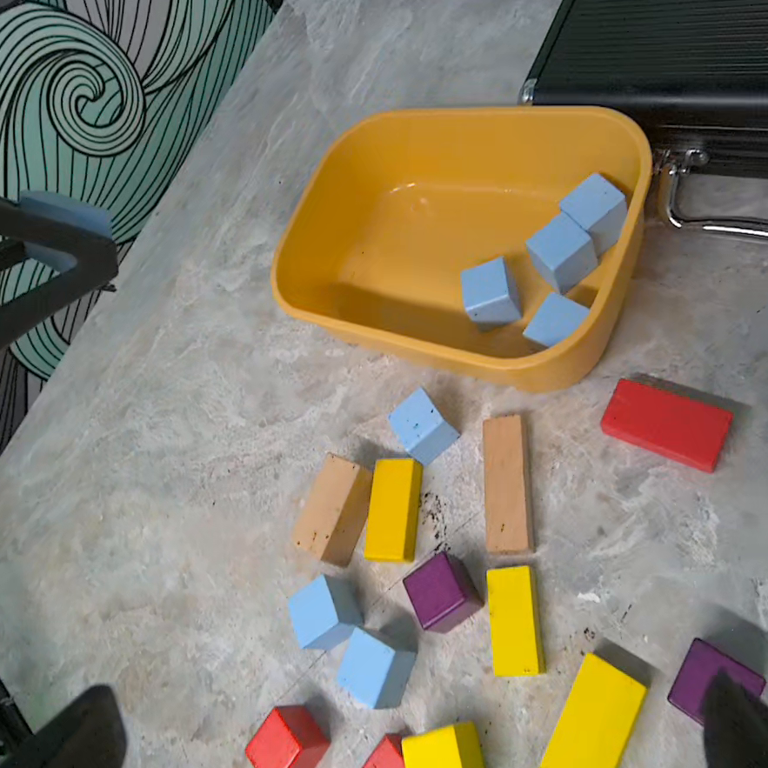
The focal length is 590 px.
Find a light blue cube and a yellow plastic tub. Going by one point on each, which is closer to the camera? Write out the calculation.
Light blue cube: pixel (375, 670), depth ≈ 31.7 cm
Yellow plastic tub: pixel (432, 191), depth ≈ 46.6 cm
Compare the depths: 31.7 < 46.6
Closer to the camera: light blue cube
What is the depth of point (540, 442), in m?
0.355
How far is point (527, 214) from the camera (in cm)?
41.7
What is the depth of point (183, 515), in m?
0.465
